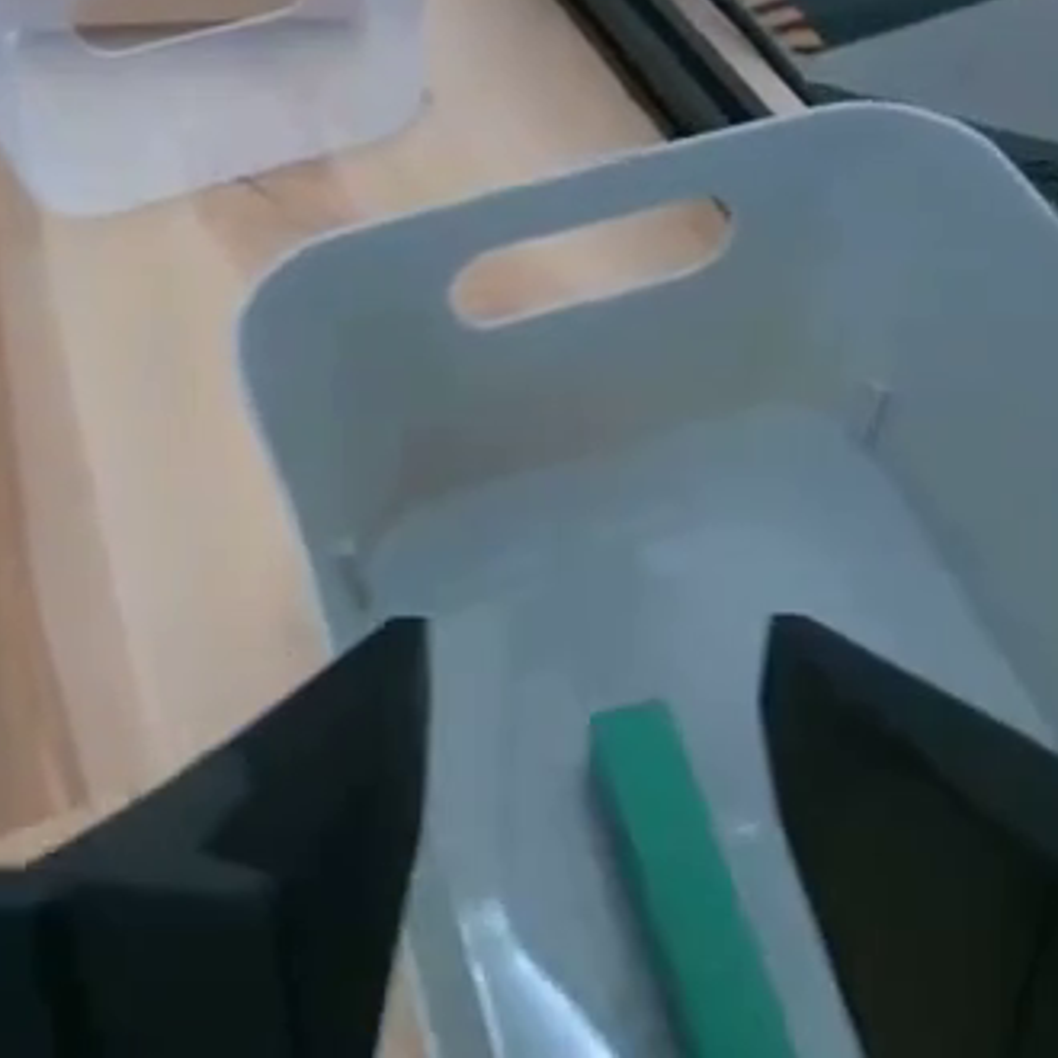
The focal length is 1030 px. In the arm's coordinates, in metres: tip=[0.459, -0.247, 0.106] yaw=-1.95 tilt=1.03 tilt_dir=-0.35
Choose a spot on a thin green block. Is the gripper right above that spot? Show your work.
Thin green block: at (726, 1014)
Spot straight below the gripper: (580, 926)
Error right in the picture ≈ 0.021 m
Error up in the picture ≈ -0.018 m
Picture right, in the arm's axes = (cos(yaw), sin(yaw)) = (cos(-1.95), sin(-1.95)) = (-0.370, -0.929)
Picture up, in the arm's axes = (-sin(yaw), cos(yaw)) = (0.929, -0.370)
Move = error right × picture right + error up × picture up = 0.021 × (-0.370, -0.929) + (-0.018) × (0.929, -0.370) = (-0.024, -0.013) m
Target = tip + move = (0.459, -0.247) + (-0.024, -0.013) = (0.435, -0.260) m
Length of the move = √((-0.024)² + (-0.013)²) = 0.027 m
Lined up (within 0.02 m)? 0.027 ≥ 0.02, so no
